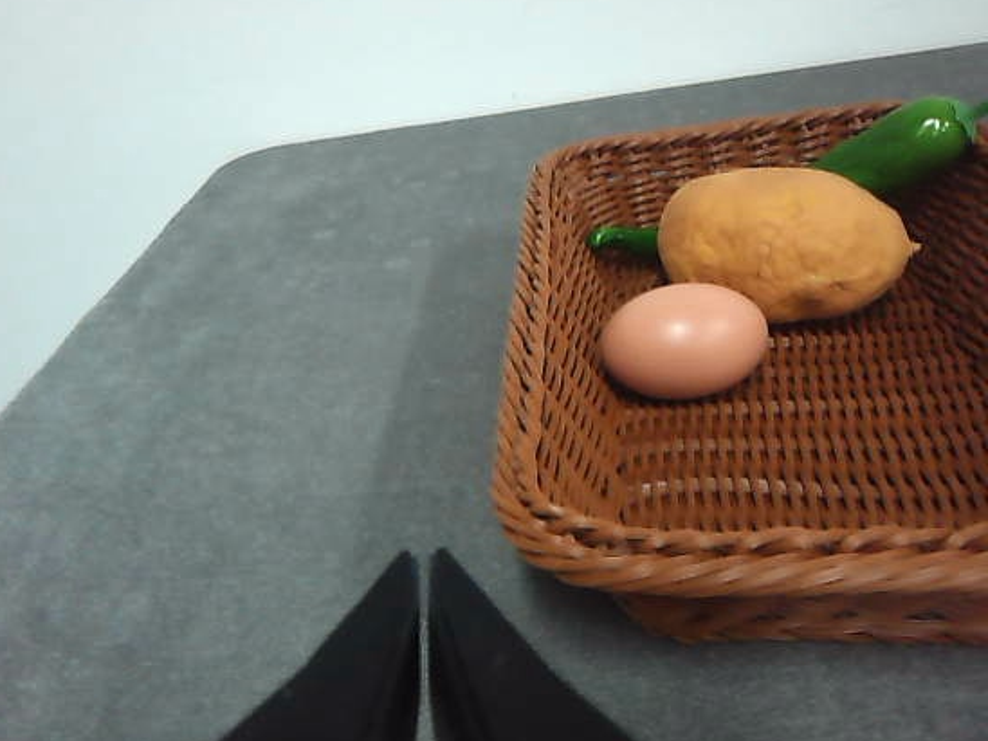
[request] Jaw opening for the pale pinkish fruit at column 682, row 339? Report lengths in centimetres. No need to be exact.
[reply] I'd put it at 6 centimetres.
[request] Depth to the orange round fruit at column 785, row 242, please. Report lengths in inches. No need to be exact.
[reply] It's about 12 inches away.
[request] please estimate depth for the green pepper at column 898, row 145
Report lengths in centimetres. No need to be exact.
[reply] Around 34 centimetres.
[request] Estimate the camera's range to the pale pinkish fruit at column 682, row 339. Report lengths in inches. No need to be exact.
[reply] 12 inches.
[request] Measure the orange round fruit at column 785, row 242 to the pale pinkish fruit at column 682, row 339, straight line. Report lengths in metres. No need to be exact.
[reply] Around 0.06 metres.
